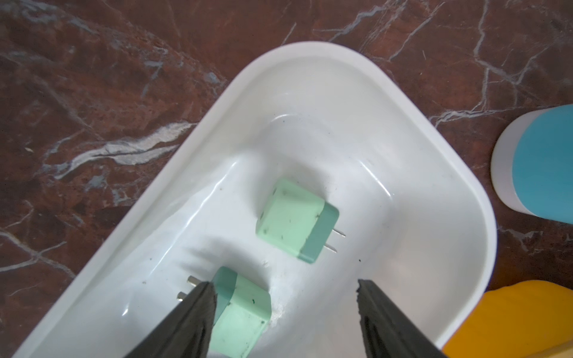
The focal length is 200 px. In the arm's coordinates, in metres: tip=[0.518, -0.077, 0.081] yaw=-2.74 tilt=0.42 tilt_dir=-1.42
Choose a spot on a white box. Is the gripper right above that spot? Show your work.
White box: at (310, 51)
Where the gripper would land: (279, 255)
Error right in the picture ≈ 0.012 m
Error up in the picture ≈ 0.102 m
Picture right, in the arm's axes = (cos(yaw), sin(yaw)) = (cos(-2.74), sin(-2.74)) = (-0.920, -0.391)
Picture up, in the arm's axes = (-sin(yaw), cos(yaw)) = (0.391, -0.920)
Move = error right * picture right + error up * picture up = 0.012 * (-0.920, -0.391) + 0.102 * (0.391, -0.920) = (0.029, -0.099) m
Target = tip + move = (0.518, -0.077) + (0.029, -0.099) = (0.547, -0.176) m
Length of the move = sqrt(0.029^2 + (-0.099)^2) = 0.103 m
Lined up (within 0.02 m)? 0.103 >= 0.02, so no
